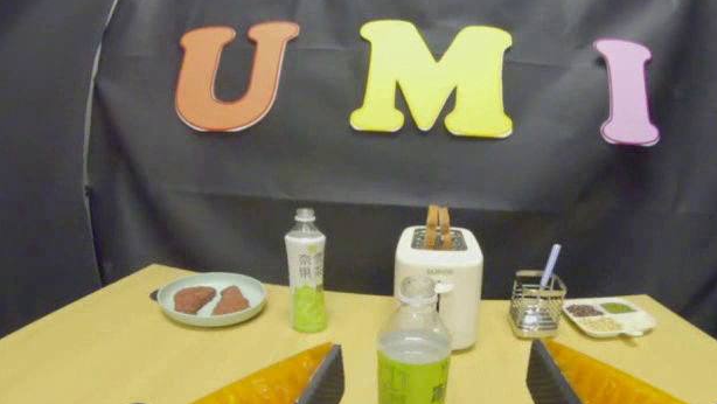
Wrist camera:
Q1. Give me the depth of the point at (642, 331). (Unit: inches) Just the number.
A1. 18.1

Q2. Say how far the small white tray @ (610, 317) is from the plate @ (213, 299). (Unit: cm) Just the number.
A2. 72.0

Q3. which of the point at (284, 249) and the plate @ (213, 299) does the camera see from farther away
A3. point at (284, 249)

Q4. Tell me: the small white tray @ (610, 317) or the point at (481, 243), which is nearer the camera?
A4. small white tray @ (610, 317)

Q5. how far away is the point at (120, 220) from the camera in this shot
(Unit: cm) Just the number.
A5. 85.5

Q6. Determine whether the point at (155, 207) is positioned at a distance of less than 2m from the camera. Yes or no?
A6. yes

